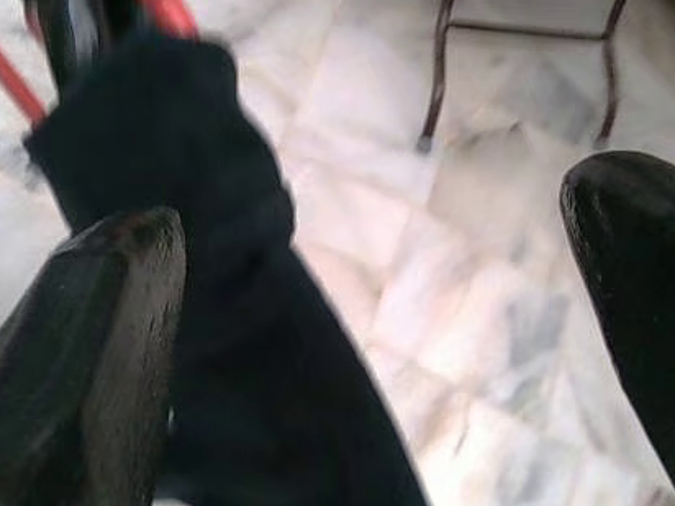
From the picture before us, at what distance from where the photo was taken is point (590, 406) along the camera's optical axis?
115.9 cm

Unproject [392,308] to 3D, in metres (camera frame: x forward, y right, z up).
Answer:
(1.061, 0.087, -0.087)

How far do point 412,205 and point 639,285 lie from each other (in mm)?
1065

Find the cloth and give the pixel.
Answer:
(231, 384)

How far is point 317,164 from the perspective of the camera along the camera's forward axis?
108.9 cm

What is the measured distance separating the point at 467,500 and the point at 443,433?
4.00 inches

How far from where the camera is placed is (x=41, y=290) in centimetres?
6.7

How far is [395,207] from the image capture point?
1.126m

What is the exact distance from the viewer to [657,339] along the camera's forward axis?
0.265 feet

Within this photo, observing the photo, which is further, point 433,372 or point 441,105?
point 441,105

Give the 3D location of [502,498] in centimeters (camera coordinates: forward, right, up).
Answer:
(103.2, 25.0, -37.3)

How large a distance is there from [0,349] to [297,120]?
1065mm

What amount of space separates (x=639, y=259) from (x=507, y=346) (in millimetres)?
1084

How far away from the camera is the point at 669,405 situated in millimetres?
80

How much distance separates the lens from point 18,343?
0.201 ft

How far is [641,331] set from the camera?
8.5cm
